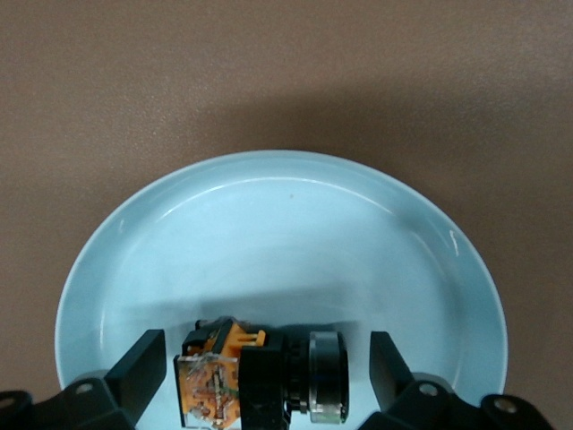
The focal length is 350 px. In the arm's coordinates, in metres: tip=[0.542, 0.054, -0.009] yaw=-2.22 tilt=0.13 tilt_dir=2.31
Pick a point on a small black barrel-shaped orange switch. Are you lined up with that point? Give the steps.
Small black barrel-shaped orange switch: pixel (260, 376)
Where the gripper would land: (267, 350)
Gap right in the picture ≈ 0.001 m
Gap up in the picture ≈ 0.011 m, after correcting for the viewing angle (in raw pixels, the point is below the landing spot)
Picture right, in the arm's axes = (cos(yaw), sin(yaw)) = (cos(-2.22), sin(-2.22)) = (-0.605, -0.797)
Picture up, in the arm's axes = (-sin(yaw), cos(yaw)) = (0.797, -0.605)
Move = gap right × picture right + gap up × picture up = 0.001 × (-0.605, -0.797) + 0.011 × (0.797, -0.605) = (0.008, -0.007) m
Target = tip + move = (0.542, 0.054) + (0.008, -0.007) = (0.550, 0.047) m
Distance to move = √(0.008² + (-0.007)²) = 0.011 m
Lined up (within 0.02 m)? 0.011 < 0.02, so yes
